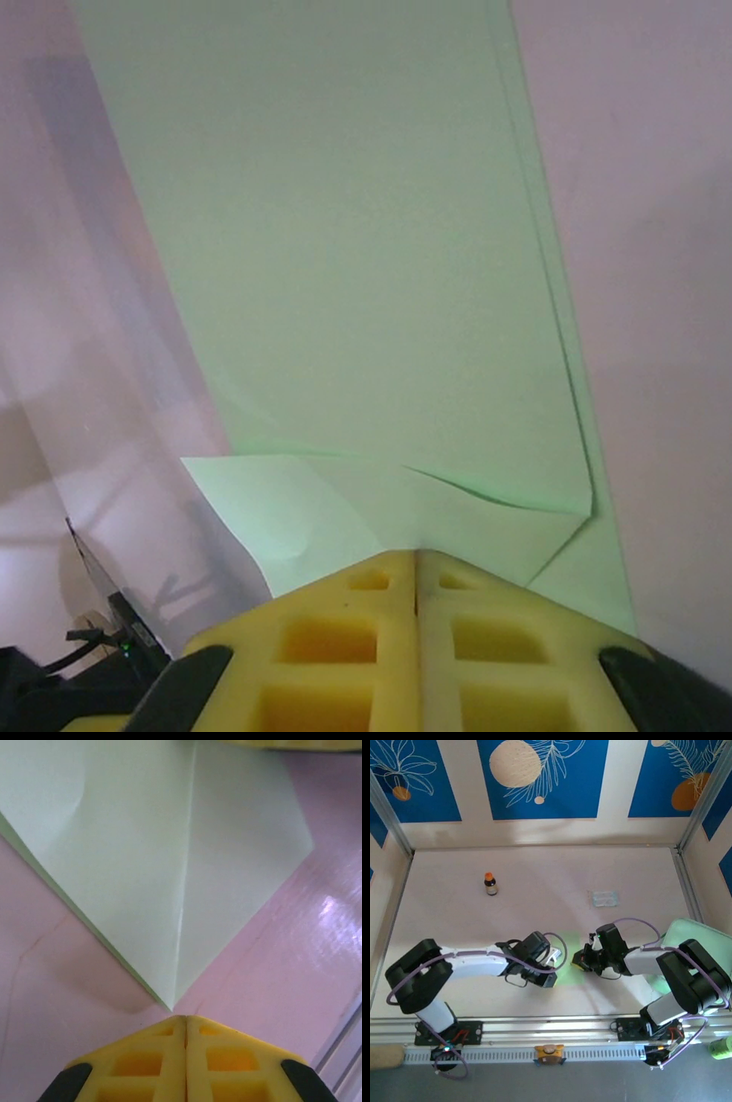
How much more remote from the camera is the paper located at (351, 275) than the spot at pixel (720, 227)?
Options: 0.060 m | 0.037 m | 0.098 m

0.037 m

How much more remote from the camera is the spot at pixel (446, 620) than the spot at pixel (679, 26)?
Options: 0.059 m | 0.029 m

0.029 m

How much more remote from the camera is the spot at pixel (209, 480) than the spot at pixel (192, 185)?
Options: 0.083 m | 0.148 m | 0.046 m | 0.266 m

0.046 m

How much more remote from the camera is the spot at pixel (14, 363) than the spot at pixel (430, 562)?
Options: 0.490 m | 0.340 m | 0.236 m | 0.164 m

0.490 m

